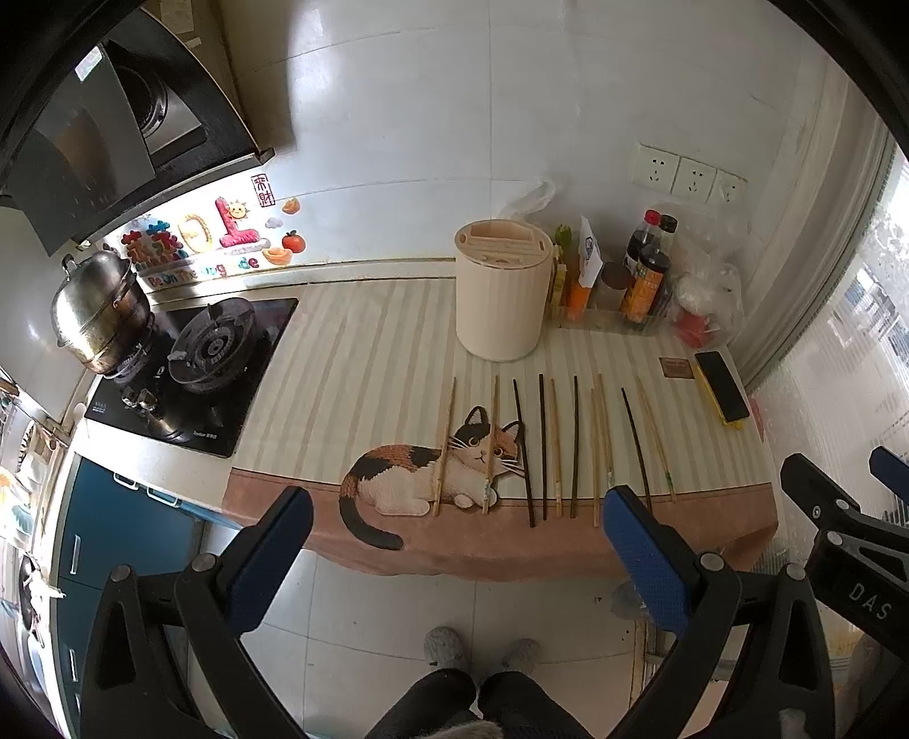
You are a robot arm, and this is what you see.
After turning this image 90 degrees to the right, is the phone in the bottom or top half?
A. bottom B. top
A
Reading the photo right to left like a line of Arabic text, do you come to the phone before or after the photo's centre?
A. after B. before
B
